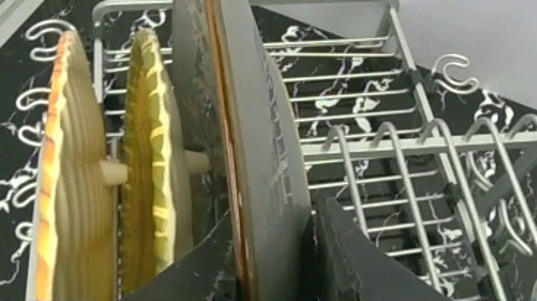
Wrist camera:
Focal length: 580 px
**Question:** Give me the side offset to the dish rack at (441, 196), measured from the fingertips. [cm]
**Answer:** 14.1 to the right

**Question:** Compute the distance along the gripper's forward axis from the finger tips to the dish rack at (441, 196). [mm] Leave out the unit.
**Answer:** 220

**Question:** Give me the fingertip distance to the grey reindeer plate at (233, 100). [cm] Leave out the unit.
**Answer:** 4.8

